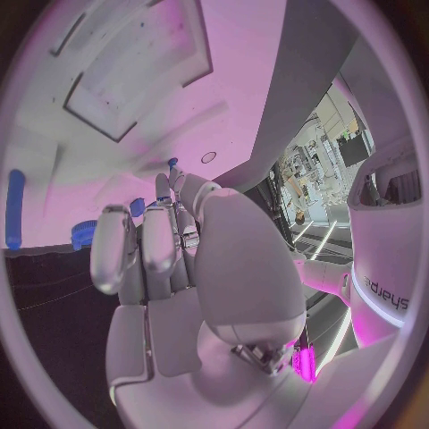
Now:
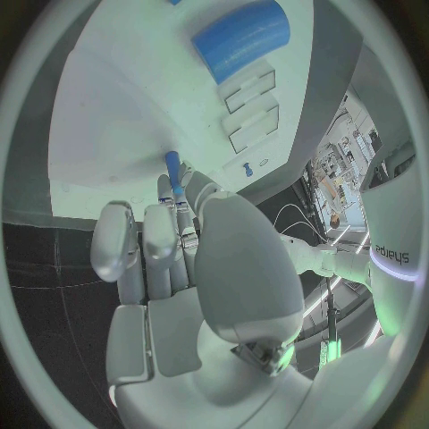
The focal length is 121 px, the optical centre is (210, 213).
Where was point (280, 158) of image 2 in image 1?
[238, 153]
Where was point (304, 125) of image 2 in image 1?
[278, 103]
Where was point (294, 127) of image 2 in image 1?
[261, 100]
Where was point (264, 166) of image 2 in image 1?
[212, 164]
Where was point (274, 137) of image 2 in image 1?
[223, 112]
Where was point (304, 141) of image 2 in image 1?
[275, 132]
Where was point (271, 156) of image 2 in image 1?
[222, 149]
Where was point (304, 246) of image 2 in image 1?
hidden
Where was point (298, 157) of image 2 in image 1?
[264, 154]
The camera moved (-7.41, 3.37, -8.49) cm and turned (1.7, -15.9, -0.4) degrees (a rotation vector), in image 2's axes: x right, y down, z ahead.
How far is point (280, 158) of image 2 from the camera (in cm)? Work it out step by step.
Same point in image 1: (238, 153)
Lens distortion: too large to triangulate
Estimated depth ≈ 26.8 cm
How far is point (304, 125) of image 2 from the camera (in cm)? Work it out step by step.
Same point in image 1: (278, 103)
Lens distortion: too large to triangulate
Estimated depth ≈ 17.5 cm
